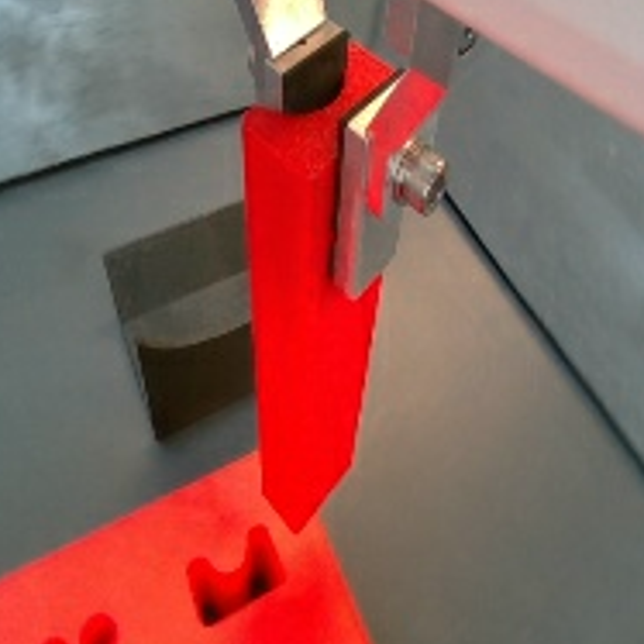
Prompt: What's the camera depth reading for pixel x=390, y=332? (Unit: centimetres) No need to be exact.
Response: About 41 centimeters.

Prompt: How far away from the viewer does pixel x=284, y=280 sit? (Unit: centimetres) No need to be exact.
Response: 14 centimeters, roughly.

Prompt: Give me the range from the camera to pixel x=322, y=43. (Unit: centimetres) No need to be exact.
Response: About 12 centimeters.

